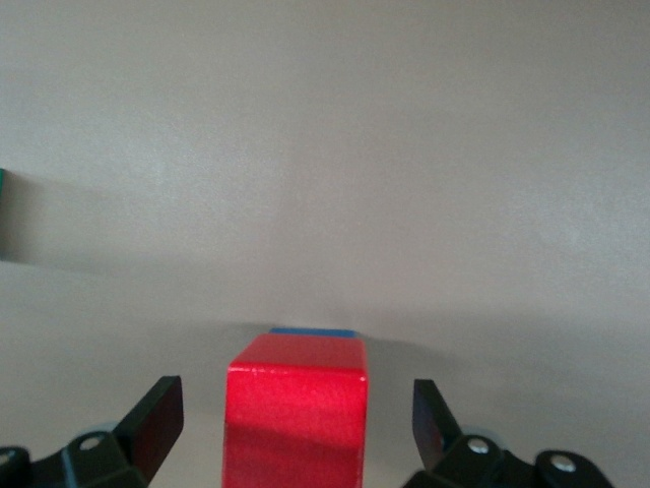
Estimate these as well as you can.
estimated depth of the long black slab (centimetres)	not found
red block pixel	(298, 413)
range to the surface at (621, 355) (centimetres)	22.2
measured depth of the surface at (377, 461) (centimetres)	22.9
